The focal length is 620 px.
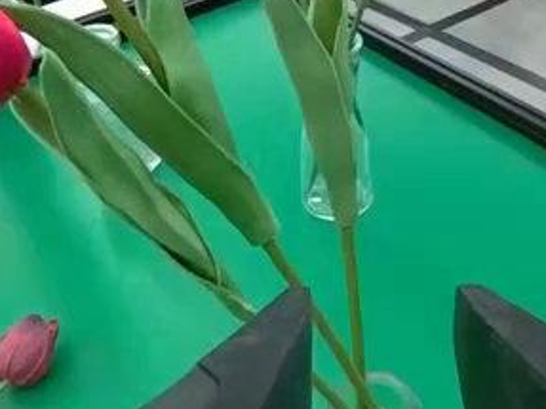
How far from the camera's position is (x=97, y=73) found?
16.4 cm

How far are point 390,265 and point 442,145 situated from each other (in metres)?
0.15

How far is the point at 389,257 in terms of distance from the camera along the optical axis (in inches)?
17.85

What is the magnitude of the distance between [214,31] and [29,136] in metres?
0.26

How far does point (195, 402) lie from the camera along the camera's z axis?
0.215 ft

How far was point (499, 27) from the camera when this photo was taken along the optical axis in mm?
2319

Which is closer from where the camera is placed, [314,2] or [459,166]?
[314,2]

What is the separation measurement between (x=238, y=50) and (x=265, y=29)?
0.06m

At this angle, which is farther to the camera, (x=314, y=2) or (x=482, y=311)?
(x=314, y=2)

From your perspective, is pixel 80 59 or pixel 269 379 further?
pixel 80 59

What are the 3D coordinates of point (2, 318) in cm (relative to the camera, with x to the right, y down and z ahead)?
(-19.5, 8.3, 46.8)

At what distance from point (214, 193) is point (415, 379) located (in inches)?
9.44

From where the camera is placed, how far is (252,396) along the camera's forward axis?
2.66 inches

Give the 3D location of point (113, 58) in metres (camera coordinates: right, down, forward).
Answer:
(-0.041, -0.038, 0.164)

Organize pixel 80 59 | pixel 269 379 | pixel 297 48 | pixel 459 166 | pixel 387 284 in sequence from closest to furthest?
pixel 269 379, pixel 80 59, pixel 297 48, pixel 387 284, pixel 459 166

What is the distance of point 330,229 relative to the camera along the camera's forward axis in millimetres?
485

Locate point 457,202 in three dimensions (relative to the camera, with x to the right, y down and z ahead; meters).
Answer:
(0.149, -0.002, 0.485)

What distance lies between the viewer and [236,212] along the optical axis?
0.20m

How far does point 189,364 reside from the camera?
1.342 ft

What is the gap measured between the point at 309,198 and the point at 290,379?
1.432ft

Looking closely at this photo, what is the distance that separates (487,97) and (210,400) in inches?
21.88

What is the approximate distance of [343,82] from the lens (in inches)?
8.40

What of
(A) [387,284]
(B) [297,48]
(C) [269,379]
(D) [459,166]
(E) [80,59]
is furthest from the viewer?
(D) [459,166]
